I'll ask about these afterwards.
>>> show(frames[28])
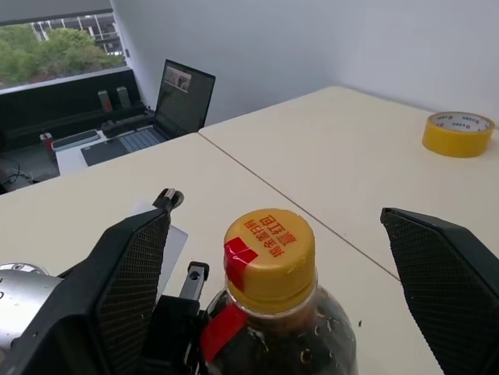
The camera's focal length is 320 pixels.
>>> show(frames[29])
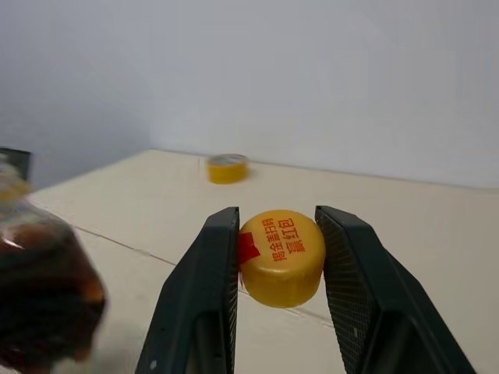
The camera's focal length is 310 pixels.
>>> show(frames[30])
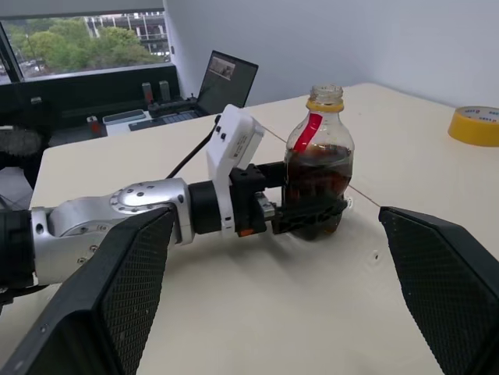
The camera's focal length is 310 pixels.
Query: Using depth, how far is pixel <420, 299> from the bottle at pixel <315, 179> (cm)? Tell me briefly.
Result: I get 19.3 cm.
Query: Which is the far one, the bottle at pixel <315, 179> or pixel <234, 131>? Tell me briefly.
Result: The bottle at pixel <315, 179>, I'd say.
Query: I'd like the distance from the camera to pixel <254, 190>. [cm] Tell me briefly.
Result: The depth is 26.0 cm.
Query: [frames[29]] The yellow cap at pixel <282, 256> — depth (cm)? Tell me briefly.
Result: Somewhere near 8.1 cm.
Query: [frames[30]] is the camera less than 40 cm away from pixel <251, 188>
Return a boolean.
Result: True
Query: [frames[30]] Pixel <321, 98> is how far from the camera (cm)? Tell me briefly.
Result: 25.7 cm.
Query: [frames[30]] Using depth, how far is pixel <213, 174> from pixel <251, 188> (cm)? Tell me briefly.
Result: Around 3.5 cm, point to point.
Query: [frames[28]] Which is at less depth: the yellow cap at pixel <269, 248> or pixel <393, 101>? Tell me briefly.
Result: The yellow cap at pixel <269, 248>.
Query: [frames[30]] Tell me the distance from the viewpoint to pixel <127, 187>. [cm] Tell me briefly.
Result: Around 24.5 cm.
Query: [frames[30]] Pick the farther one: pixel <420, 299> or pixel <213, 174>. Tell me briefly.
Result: I think pixel <213, 174>.
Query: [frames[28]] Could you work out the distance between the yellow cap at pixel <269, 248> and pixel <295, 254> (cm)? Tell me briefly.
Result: Estimated: 0.7 cm.
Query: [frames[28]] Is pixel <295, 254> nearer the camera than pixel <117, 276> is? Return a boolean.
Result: False
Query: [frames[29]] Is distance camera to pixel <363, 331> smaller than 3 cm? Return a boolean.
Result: False
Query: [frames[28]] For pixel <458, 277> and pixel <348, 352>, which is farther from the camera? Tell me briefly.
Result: Pixel <348, 352> is further away.
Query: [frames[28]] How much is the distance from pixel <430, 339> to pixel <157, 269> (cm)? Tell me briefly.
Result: approx 7.4 cm
